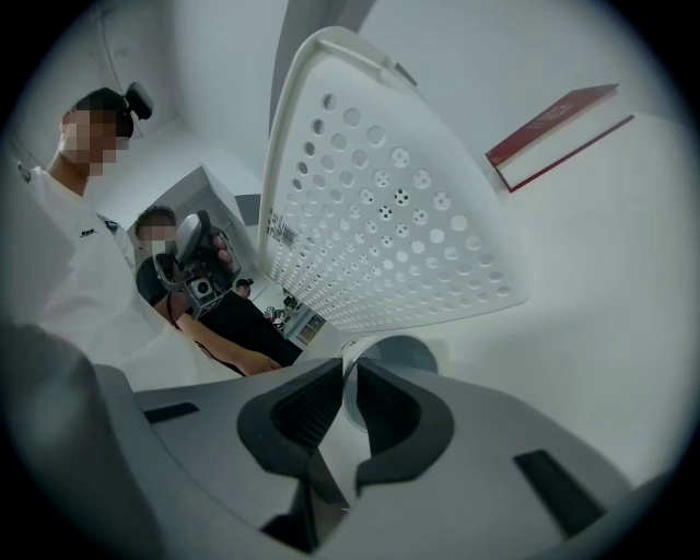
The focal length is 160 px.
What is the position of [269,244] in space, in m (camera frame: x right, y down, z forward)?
(-0.106, -0.043, 0.204)

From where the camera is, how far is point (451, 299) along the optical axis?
0.124 m

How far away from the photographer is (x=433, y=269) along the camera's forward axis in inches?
4.44

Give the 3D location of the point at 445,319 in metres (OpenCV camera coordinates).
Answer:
(0.094, 0.043, 0.146)

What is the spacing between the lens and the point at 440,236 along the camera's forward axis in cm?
9.3

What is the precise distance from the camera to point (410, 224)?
98 millimetres

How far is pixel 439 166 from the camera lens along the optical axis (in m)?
0.066

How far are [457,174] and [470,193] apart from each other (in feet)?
0.038

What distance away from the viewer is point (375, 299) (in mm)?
178

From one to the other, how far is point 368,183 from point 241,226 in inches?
116.96

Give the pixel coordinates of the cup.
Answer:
[404,358]

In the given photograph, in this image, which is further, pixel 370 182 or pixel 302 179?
pixel 302 179

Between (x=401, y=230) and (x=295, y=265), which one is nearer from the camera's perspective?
(x=401, y=230)

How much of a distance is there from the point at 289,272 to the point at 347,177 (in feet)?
0.581

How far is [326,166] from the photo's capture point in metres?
0.094

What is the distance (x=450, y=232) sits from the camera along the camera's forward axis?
0.088m

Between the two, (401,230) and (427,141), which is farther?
(401,230)
